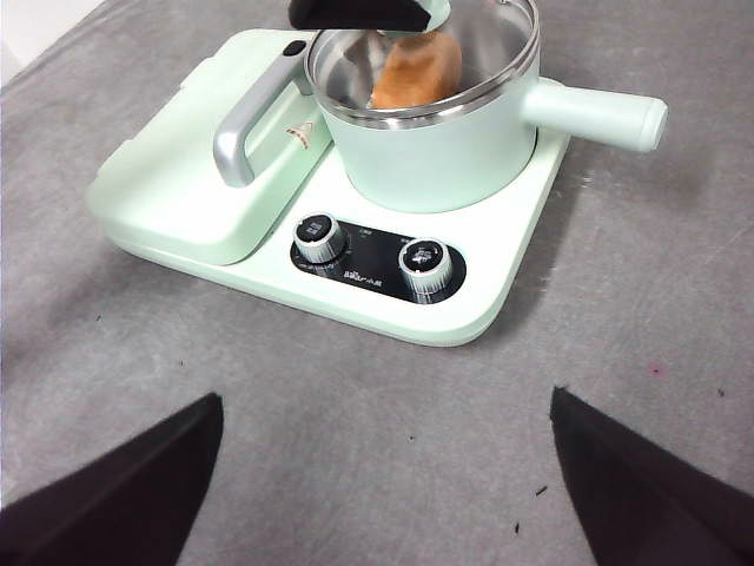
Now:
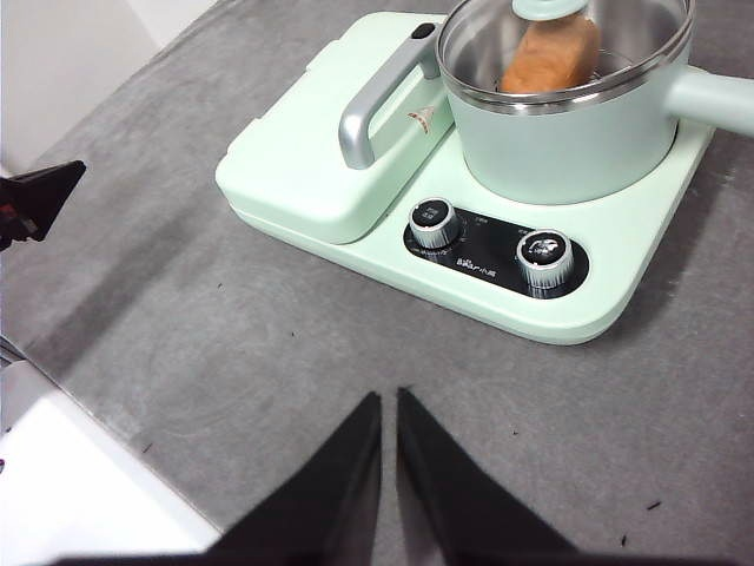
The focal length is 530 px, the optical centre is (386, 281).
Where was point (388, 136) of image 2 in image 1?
[267, 153]
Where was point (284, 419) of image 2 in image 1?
hidden
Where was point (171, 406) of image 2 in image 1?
[50, 454]
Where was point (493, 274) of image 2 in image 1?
[379, 283]
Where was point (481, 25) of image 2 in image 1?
[348, 43]
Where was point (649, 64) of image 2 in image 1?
[503, 77]
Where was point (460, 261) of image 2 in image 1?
[347, 273]
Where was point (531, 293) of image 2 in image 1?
[416, 299]
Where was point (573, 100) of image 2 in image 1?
[439, 113]
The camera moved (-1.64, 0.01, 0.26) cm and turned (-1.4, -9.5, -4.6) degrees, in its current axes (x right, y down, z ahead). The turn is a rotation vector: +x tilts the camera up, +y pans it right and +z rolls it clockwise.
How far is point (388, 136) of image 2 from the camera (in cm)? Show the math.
Same point in image 1: (267, 153)
Lens distortion: small
Without the rotation = (267, 153) rotated by (1.4, 9.5, 4.6) degrees = (367, 137)
Shift in x = 367 - 388 = -21 px
Pixels from centre = 367 - 386 = -19 px
Depth = (focal length * move right - pixels from centre * move ahead) / shift = (530 * (-1.64) - (-19) * 0.26) / (-21) = (-869.2 - (-4.94)) / (-21) = -864.26 / (-21) = 41.2 cm
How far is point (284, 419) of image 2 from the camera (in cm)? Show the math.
Same point in image 1: hidden, so can't triangulate
Estimated depth: about 40.2 cm
